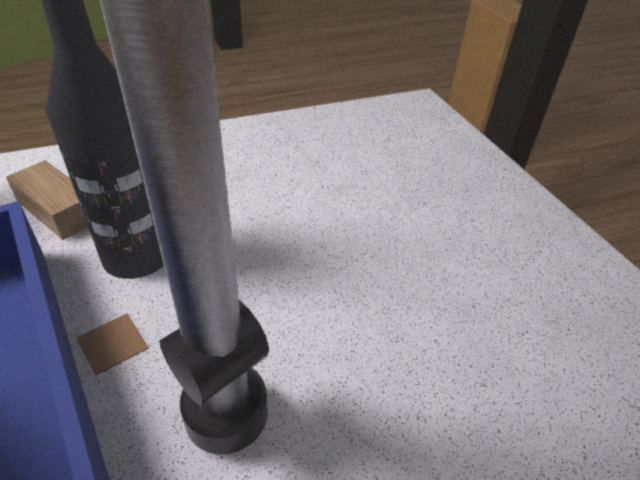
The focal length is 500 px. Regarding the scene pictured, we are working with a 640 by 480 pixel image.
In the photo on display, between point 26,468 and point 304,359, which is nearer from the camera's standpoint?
point 26,468

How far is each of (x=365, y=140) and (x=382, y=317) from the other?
1.118 feet

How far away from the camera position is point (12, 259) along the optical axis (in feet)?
1.763

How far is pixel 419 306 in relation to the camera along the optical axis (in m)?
0.528

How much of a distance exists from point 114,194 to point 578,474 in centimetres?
46.4

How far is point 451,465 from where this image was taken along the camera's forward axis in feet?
1.333

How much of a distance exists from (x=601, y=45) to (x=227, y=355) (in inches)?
151.56

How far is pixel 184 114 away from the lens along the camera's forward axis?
8.50 inches

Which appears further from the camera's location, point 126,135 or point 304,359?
point 304,359

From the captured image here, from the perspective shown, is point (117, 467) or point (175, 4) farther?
point (117, 467)

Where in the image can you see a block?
(49,198)

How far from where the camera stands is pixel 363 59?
3.052 metres

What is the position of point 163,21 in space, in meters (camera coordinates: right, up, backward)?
(-0.059, 0.082, -0.189)

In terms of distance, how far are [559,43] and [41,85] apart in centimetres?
250.2

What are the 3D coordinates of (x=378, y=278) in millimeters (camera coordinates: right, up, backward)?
(65, -43, -555)

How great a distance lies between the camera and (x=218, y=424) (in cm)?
38.8

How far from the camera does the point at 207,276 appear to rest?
0.285 m

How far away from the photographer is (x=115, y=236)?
1.637 feet
